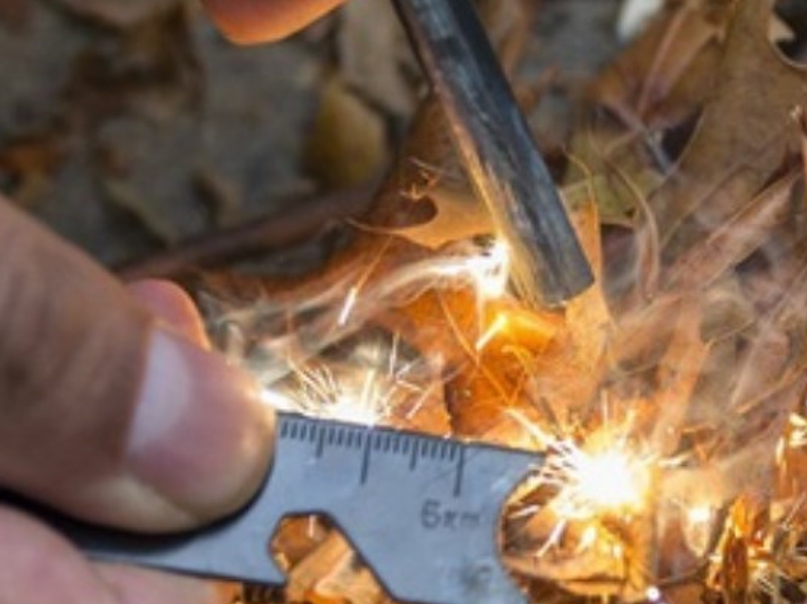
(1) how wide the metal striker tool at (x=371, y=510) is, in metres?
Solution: 0.02 m
